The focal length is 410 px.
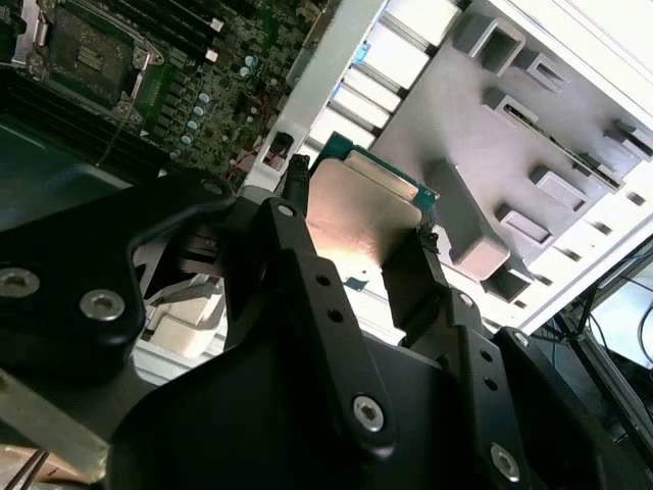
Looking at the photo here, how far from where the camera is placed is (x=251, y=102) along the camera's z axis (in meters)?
0.335

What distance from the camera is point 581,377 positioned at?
1.812 meters

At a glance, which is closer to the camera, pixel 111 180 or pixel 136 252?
pixel 136 252

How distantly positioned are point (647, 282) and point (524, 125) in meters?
1.356

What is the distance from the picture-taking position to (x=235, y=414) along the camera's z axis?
0.199ft

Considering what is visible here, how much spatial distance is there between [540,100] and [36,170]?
425 mm

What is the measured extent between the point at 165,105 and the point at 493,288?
35.7 centimetres

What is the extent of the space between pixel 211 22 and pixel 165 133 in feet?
0.341

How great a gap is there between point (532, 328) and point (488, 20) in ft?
1.180

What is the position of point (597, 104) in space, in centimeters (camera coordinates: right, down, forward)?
(23.4, -11.9, 34.3)

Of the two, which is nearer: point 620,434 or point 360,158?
point 360,158

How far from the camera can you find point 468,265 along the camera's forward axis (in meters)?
0.267

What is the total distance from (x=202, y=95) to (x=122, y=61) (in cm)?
6.8

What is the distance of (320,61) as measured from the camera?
0.591 feet

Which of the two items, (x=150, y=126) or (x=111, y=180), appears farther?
(x=111, y=180)

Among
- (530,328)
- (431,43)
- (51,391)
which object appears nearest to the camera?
(51,391)

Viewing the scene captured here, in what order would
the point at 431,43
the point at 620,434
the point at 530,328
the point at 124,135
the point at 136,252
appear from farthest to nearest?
1. the point at 620,434
2. the point at 530,328
3. the point at 124,135
4. the point at 431,43
5. the point at 136,252

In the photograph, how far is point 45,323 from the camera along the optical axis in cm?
5.7

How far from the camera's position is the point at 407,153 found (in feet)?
1.222

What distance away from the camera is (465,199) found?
1.005ft

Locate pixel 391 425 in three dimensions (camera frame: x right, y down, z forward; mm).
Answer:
(10, 28, 62)

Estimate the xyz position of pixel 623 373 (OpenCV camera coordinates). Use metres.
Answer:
(1.247, 0.541, 1.667)

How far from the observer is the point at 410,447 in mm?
67
